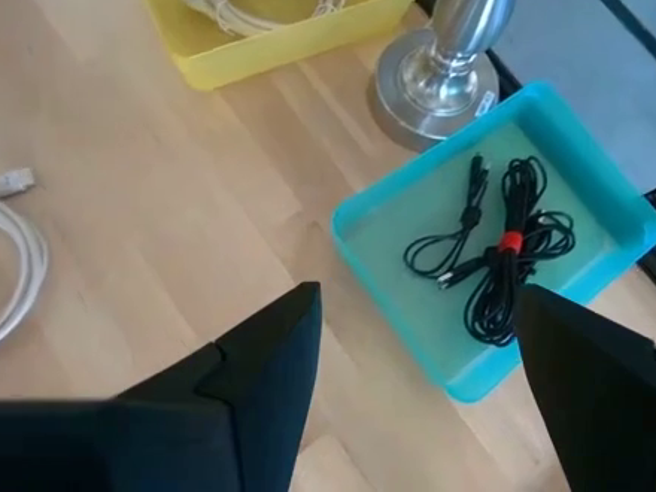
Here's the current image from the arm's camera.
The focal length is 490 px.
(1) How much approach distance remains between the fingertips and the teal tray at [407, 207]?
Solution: About 0.348 metres.
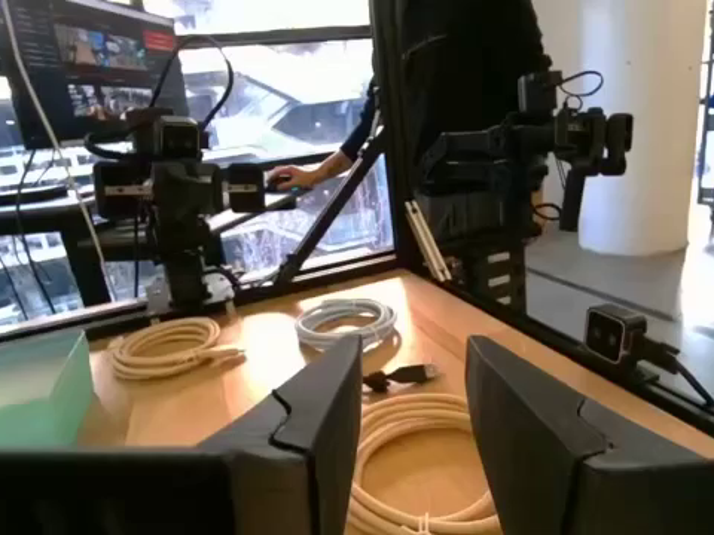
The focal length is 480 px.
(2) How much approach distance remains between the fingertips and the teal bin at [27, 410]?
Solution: About 0.223 metres.
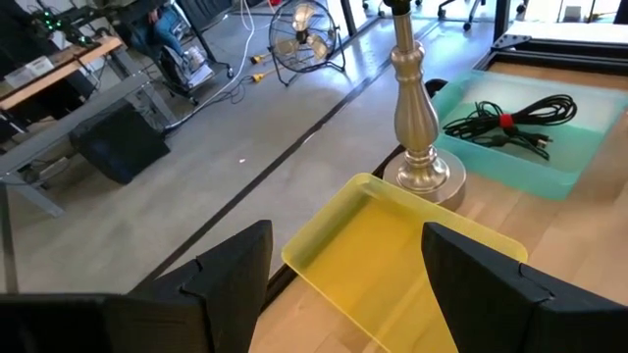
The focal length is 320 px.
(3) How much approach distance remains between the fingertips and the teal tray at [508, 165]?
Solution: About 0.343 metres.
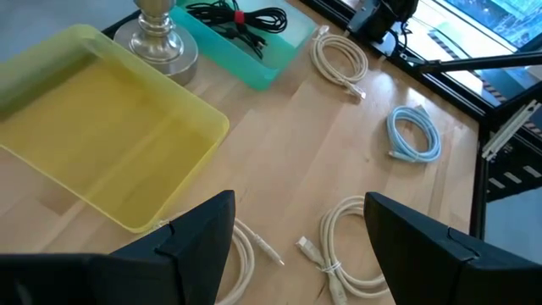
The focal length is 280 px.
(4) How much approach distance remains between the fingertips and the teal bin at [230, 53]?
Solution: About 0.403 metres.
